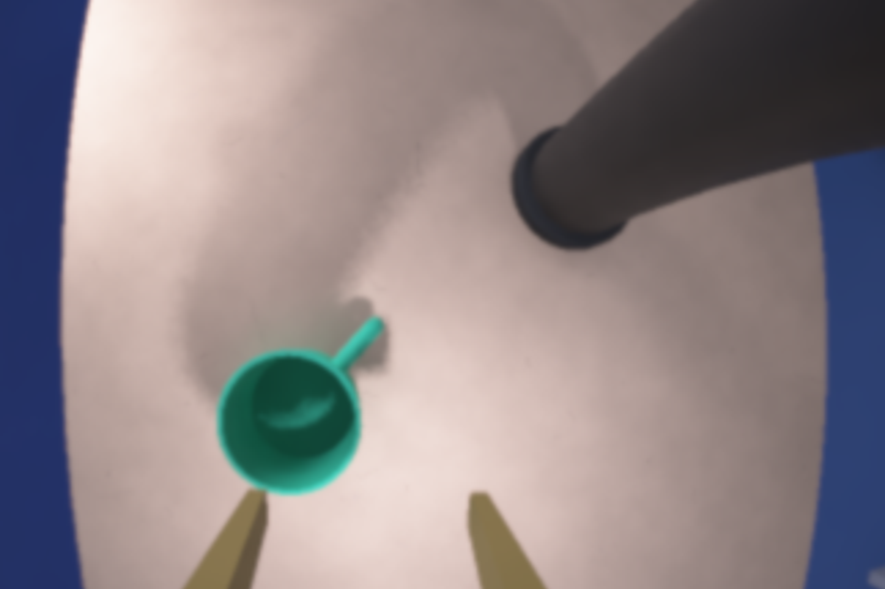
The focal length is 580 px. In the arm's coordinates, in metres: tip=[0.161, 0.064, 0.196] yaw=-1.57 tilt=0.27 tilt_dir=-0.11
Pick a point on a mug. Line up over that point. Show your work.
Mug: at (294, 417)
Spot straight below the gripper: (359, 422)
Gap right in the picture: about -0.044 m
Gap up in the picture: about 0.002 m
Picture right, in the arm's axes = (cos(yaw), sin(yaw)) = (cos(-1.57), sin(-1.57)) = (0.001, -1.000)
Picture up, in the arm's axes = (-sin(yaw), cos(yaw)) = (1.000, 0.001)
Move = gap right * picture right + gap up * picture up = -0.044 * (0.001, -1.000) + 0.002 * (1.000, 0.001) = (0.002, 0.044) m
Goal = tip + move = (0.161, 0.064) + (0.002, 0.044) = (0.163, 0.108) m
Length of the move = sqrt(0.002^2 + 0.044^2) = 0.044 m
Lined up before moving (within 0.02 m)? 0.044 >= 0.02, so no
